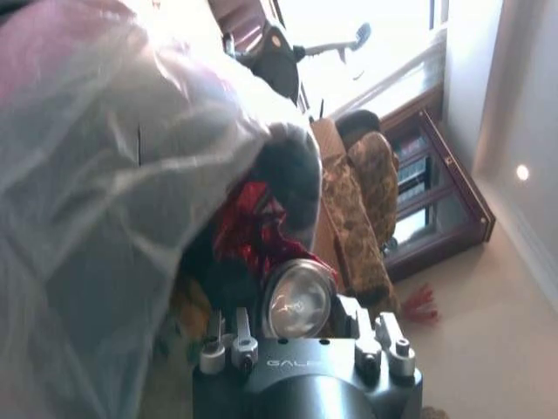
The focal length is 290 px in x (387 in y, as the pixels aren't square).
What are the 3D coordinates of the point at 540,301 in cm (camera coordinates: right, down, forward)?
(261.3, 67.3, 283.8)

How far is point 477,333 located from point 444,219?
943mm

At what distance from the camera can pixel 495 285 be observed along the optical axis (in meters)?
3.050

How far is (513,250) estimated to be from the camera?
10.201ft

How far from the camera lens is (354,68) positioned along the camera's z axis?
2.652 m

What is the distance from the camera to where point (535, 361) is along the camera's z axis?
2665mm

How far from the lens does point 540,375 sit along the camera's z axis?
2.612m

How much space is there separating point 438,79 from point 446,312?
88.29 inches

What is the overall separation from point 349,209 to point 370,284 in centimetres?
32.2

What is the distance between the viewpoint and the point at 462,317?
10.009 ft

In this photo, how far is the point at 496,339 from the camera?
2852 mm

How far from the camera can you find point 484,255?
126.20 inches

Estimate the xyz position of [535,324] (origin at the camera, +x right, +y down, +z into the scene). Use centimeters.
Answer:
(251.7, 82.8, 278.0)

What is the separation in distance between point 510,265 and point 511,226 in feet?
1.134

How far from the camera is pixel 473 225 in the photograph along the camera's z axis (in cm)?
299.8

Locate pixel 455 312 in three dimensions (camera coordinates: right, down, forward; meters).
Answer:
(1.919, 0.821, 3.098)
